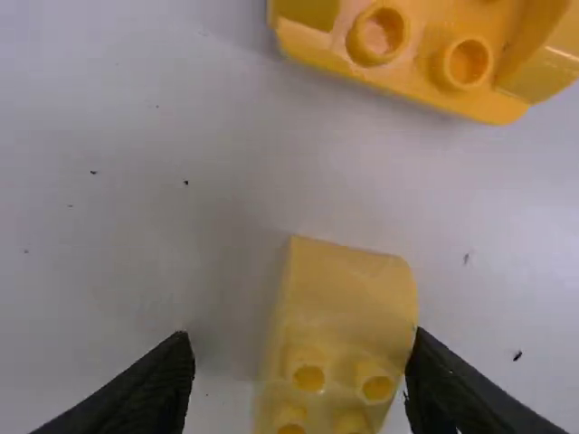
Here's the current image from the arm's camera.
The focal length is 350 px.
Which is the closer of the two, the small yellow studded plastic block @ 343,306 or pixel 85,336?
Of the small yellow studded plastic block @ 343,306 and pixel 85,336, the lower depth value goes to the small yellow studded plastic block @ 343,306.
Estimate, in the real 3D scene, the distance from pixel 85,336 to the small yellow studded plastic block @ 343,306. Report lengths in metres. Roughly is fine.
The estimated distance from the small yellow studded plastic block @ 343,306 to pixel 85,336 is 0.07 metres.
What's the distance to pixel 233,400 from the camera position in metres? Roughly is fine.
The range from the camera to pixel 233,400 is 0.11 metres.
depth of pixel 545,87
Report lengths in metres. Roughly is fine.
The picture puts pixel 545,87 at a depth of 0.06 metres.
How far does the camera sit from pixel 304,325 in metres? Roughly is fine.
The range from the camera to pixel 304,325 is 0.07 metres.
